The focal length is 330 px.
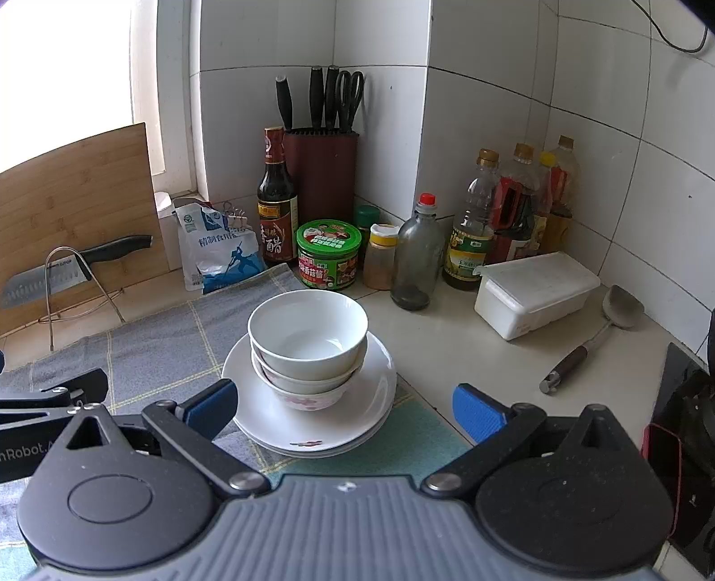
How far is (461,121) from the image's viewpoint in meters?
0.459

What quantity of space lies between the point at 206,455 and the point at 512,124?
67.7 centimetres

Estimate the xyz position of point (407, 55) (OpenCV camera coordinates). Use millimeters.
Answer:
(74, -335, 385)

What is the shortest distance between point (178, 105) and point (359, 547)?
69.8 cm

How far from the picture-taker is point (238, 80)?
0.463 meters

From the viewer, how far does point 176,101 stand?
0.494 metres

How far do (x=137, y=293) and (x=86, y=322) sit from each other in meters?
0.111

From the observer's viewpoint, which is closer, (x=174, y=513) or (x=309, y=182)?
(x=174, y=513)

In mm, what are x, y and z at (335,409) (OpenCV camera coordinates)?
(-23, 125, 336)

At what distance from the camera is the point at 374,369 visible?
0.369 m

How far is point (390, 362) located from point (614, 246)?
0.624 metres

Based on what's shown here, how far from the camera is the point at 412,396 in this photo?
377 mm

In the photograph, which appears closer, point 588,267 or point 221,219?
point 221,219

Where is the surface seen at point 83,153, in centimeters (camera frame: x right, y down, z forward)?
(-41.9, -22.1, 35.3)

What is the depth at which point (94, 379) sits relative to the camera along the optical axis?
128 millimetres

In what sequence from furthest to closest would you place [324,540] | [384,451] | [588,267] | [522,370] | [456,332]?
1. [588,267]
2. [456,332]
3. [522,370]
4. [384,451]
5. [324,540]

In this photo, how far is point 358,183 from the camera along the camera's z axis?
23.58 inches

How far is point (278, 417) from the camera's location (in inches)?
12.78

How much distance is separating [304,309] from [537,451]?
0.289m

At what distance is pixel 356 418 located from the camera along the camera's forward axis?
1.070 feet

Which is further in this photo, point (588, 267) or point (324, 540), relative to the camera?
point (588, 267)

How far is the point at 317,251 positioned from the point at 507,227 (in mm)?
333

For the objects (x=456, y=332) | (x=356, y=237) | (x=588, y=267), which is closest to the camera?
(x=456, y=332)
